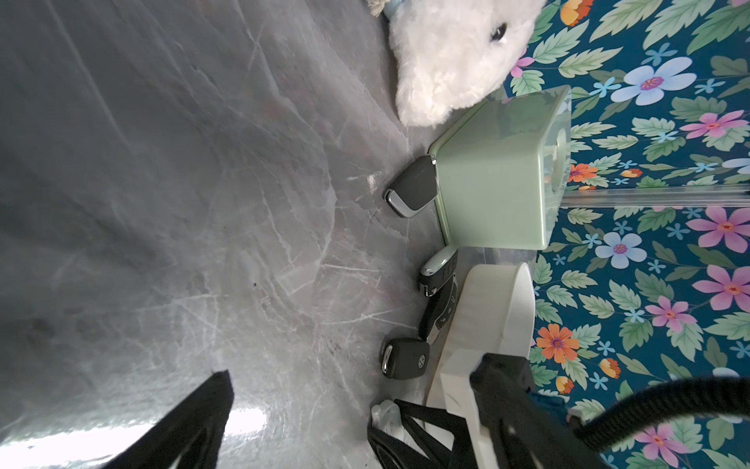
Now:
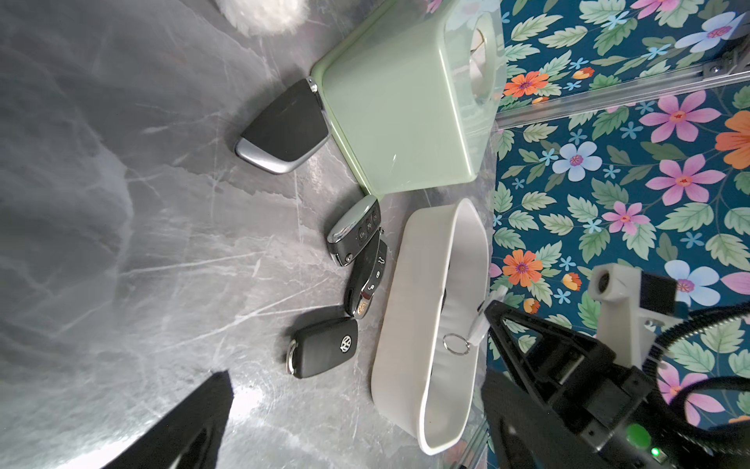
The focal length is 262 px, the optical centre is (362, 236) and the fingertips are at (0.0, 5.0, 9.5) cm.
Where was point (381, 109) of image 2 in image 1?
[480, 185]
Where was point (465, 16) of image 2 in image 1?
[552, 132]
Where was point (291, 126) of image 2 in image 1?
[418, 186]
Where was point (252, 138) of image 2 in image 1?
[397, 191]
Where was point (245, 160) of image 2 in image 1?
[390, 204]
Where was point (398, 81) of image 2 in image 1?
[501, 169]
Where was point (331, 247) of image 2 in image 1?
[422, 279]
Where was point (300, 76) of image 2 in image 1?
[424, 151]
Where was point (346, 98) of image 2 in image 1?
[451, 171]
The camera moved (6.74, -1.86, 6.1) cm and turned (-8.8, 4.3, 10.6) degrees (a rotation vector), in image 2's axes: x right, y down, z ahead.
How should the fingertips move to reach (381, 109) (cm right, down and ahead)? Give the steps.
In image 1: (480, 185)
Lens distortion: small
Corrected for the turn = (480, 185) rotated by (8.8, -4.3, -10.6) degrees = (447, 124)
Parallax in x = 447 − 381 = 66 px
Pixels from centre = 447 − 362 = 85 px
Depth = (focal length × move right − pixels from centre × move ahead) ÷ parallax = (262 × 6.74 − 85 × 6.1) ÷ 66 = (1765.88 − 518.5) ÷ 66 = 1247.38 ÷ 66 = 18.9 cm
Right of the camera ≈ 1.3 cm
Down from the camera ≈ -8.6 cm
From the fingertips = (right, down, depth) − fingertips = (1.3, -8.6, 18.9) − (0.0, 5.0, 9.5) = (1.3, -13.6, 9.4) cm
Between the fingers? no
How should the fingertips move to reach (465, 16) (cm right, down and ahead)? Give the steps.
In image 1: (552, 132)
Lens distortion: small
Corrected for the turn = (552, 132) rotated by (8.8, -4.3, -10.6) degrees = (512, 55)
Parallax in x = 512 − 465 = 47 px
Pixels from centre = 512 − 362 = 150 px
Depth = (focal length × move right − pixels from centre × move ahead) ÷ parallax = (262 × 6.74 − 150 × 6.1) ÷ 47 = (1765.88 − 915) ÷ 47 = 850.88 ÷ 47 = 18.1 cm
Right of the camera ≈ 7.1 cm
Down from the camera ≈ -14.2 cm
From the fingertips = (right, down, depth) − fingertips = (7.1, -14.2, 18.1) − (0.0, 5.0, 9.5) = (7.1, -19.2, 8.6) cm
Between the fingers? no
